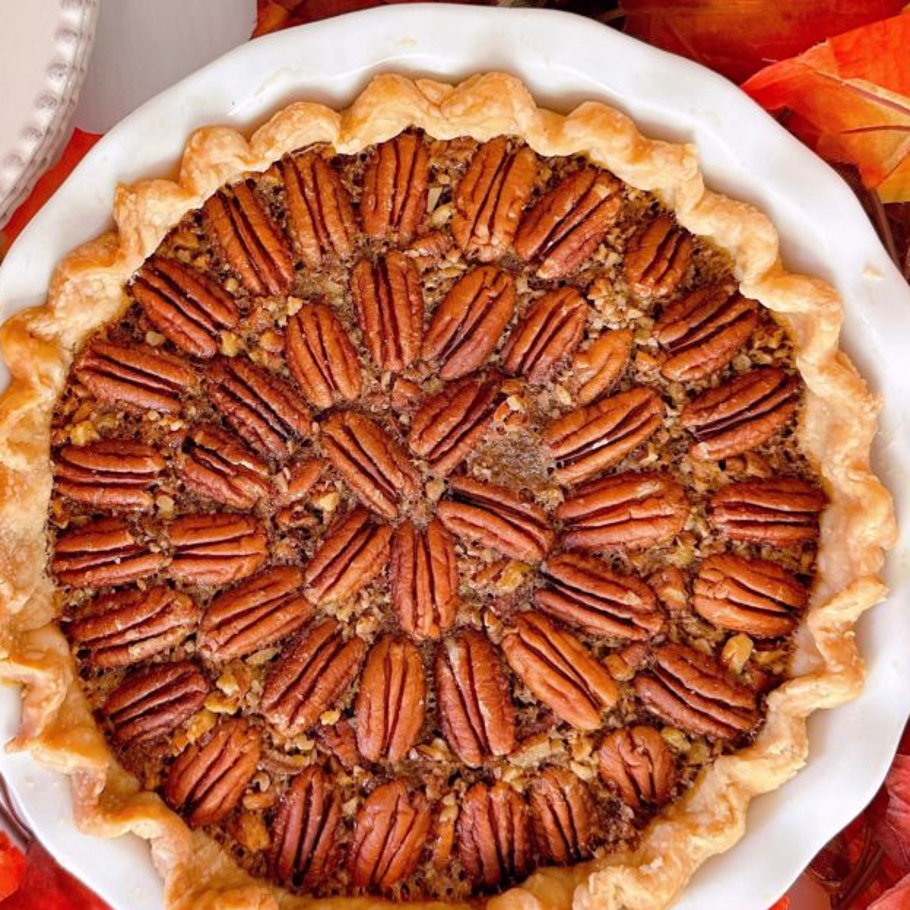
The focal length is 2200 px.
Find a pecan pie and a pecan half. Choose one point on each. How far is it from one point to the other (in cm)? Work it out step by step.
Pecan pie: pixel (424, 523), depth ≈ 60.5 cm
Pecan half: pixel (473, 697), depth ≈ 59.7 cm
Offset across the image ≈ 4.9 cm
Depth offset = 60.5 - 59.7 = 0.8 cm
Distance = √(offset across the image² + depth offset²) = √(4.9² + 0.8²) = 5.0 cm
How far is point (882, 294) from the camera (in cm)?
58.6
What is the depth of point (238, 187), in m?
0.604
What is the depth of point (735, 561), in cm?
59.5
